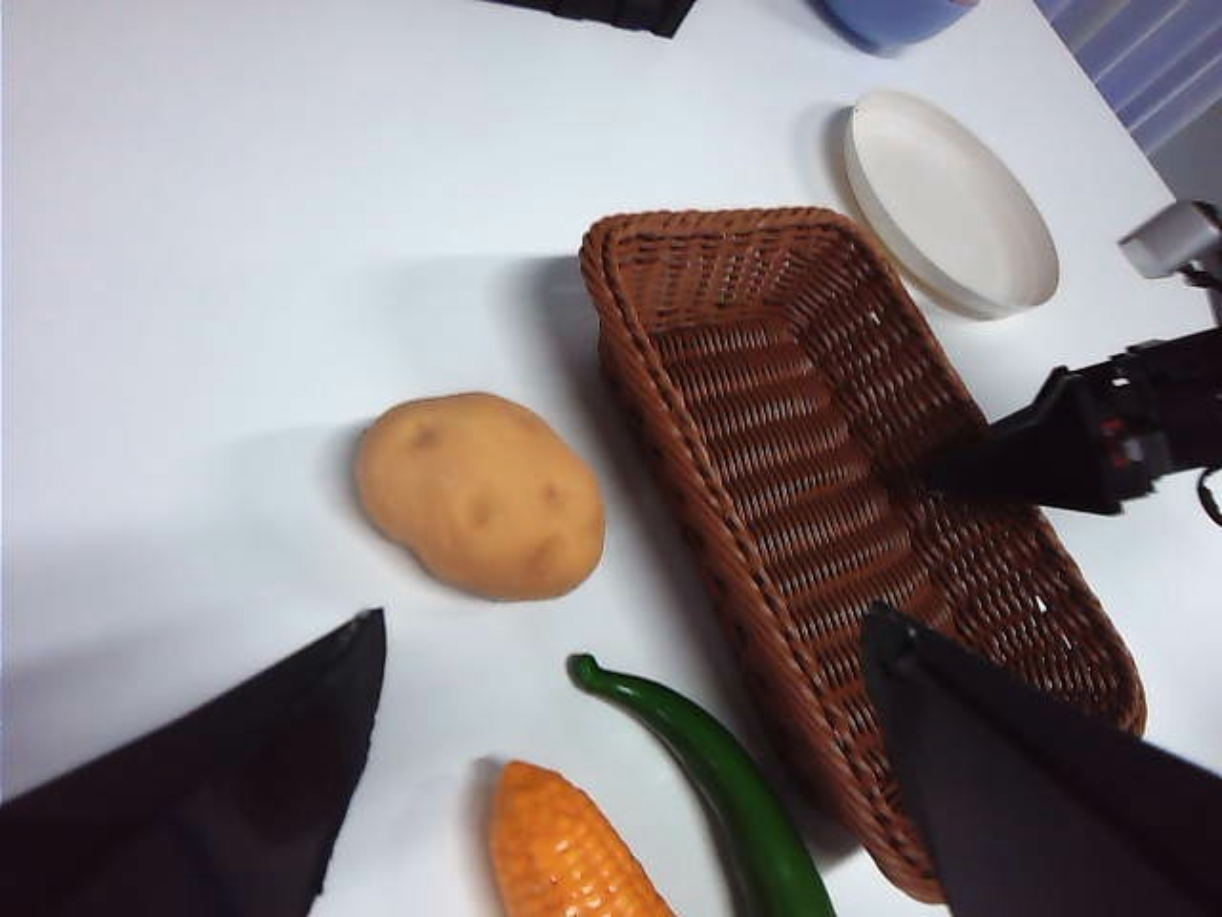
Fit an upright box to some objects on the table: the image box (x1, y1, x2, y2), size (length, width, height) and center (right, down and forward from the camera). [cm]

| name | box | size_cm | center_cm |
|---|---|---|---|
| brown potato | [355, 394, 605, 600] | [8.9, 5.9, 5.6] | [-5.0, 1.9, 31.9] |

